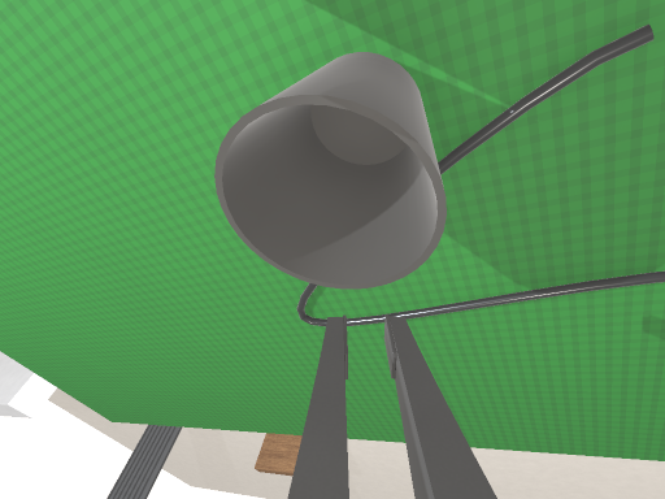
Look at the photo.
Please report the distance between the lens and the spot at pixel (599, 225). 21.2 cm
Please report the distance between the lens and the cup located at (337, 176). 20.9 cm
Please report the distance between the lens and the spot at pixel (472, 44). 16.7 cm
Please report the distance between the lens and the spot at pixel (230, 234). 28.8 cm
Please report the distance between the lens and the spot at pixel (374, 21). 16.9 cm
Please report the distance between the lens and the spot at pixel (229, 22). 18.4 cm
